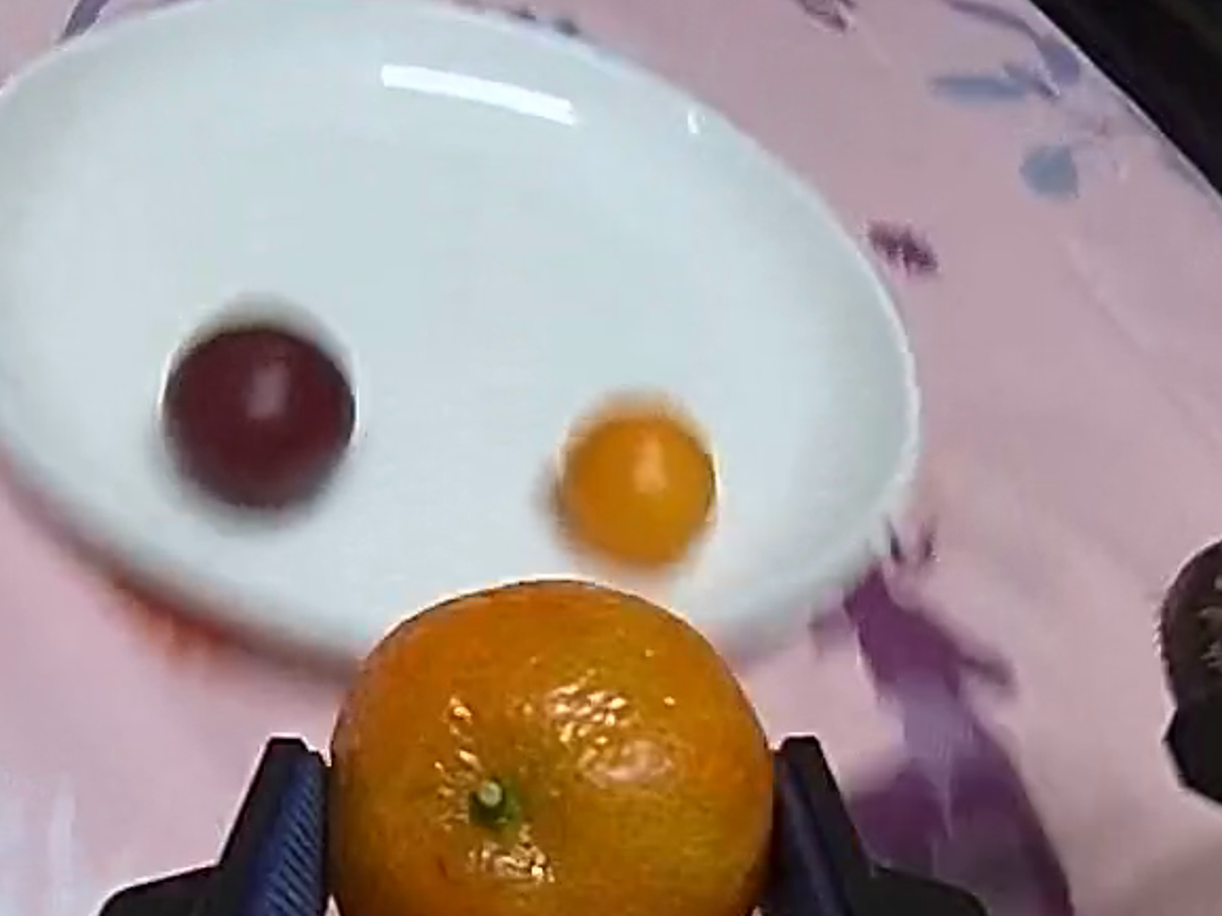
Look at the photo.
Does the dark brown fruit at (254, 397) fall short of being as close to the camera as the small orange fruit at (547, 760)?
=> yes
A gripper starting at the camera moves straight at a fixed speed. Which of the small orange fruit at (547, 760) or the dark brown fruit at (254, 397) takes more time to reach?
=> the dark brown fruit
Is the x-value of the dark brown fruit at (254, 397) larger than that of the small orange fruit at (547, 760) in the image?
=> no
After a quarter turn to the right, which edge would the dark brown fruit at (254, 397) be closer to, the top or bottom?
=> top
